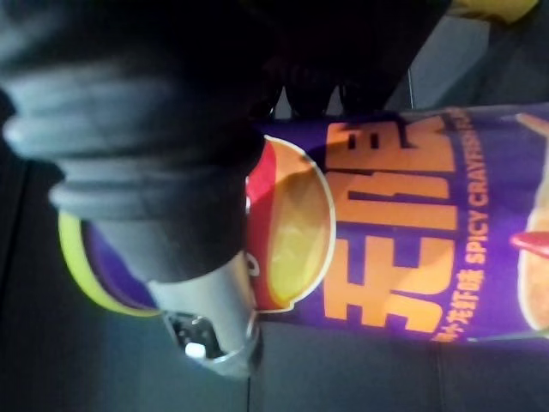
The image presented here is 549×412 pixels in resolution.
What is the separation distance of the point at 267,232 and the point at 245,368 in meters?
0.04

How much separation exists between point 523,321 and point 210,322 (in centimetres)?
8.6

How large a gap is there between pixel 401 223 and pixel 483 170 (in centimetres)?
2.6

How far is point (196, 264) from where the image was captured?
2.38 inches

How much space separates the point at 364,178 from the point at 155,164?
0.183 ft

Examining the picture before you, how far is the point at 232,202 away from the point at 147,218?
0.73 inches

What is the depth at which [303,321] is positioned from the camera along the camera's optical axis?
0.09 m

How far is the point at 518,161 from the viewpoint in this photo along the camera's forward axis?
0.07 metres

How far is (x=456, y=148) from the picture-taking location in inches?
2.87

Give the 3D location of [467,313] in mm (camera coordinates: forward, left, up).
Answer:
(73, -57, -28)

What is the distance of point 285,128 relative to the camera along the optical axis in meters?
0.09

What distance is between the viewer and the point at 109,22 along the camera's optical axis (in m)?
0.04

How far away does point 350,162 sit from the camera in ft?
0.26

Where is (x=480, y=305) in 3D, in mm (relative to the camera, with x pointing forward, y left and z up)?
(72, -59, -25)

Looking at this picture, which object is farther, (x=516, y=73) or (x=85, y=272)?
(x=516, y=73)

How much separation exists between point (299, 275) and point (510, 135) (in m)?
0.07

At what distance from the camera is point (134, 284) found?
87 millimetres

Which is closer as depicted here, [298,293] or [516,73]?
[298,293]

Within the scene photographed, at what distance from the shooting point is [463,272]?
0.230 feet

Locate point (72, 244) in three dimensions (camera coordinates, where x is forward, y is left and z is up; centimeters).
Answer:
(8.0, 6.0, -0.9)
